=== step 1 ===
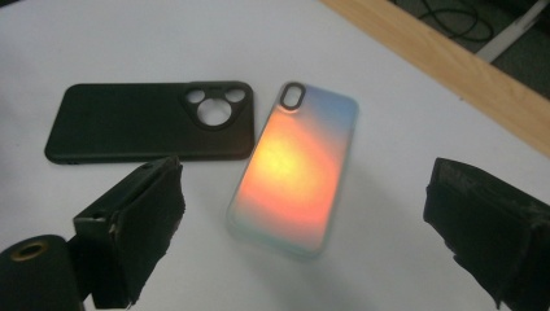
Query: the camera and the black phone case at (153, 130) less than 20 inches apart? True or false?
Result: true
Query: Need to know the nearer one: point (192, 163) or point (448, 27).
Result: point (192, 163)
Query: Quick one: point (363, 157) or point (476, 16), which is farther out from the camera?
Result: point (476, 16)
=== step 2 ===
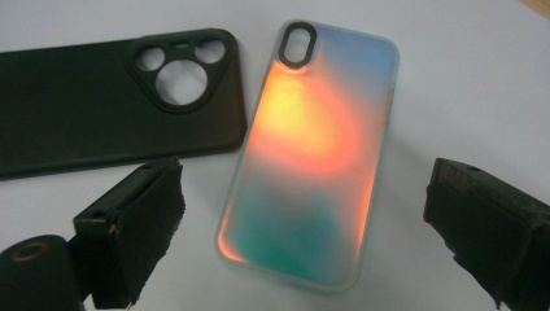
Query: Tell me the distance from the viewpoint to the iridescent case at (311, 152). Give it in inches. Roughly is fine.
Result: 6 inches
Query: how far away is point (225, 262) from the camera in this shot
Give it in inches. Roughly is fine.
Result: 6 inches
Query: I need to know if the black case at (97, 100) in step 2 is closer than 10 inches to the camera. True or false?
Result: true
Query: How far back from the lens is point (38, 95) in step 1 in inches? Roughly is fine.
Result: 10 inches
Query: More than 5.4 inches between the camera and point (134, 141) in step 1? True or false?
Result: true
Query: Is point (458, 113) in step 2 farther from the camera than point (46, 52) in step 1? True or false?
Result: false
